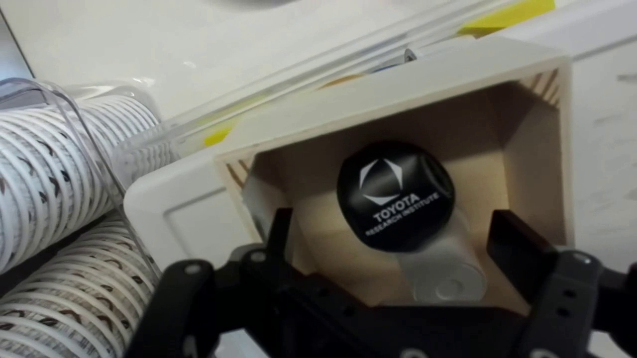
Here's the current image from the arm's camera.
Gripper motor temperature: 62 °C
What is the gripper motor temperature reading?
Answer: 62 °C
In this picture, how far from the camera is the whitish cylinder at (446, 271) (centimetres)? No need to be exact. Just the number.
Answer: 18
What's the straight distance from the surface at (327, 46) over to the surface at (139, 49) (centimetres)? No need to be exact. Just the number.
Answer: 16
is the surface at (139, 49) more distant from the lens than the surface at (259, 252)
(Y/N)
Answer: Y.
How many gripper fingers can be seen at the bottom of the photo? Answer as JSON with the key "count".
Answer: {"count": 2}
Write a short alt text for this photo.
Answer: A black gripper reaches over a pale box holding a round black object with a white logo and a whitish cylinder.
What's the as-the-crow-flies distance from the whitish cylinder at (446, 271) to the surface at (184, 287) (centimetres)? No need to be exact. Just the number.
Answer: 13
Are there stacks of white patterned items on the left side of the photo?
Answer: Yes, there are stacks of white patterned items on the left.
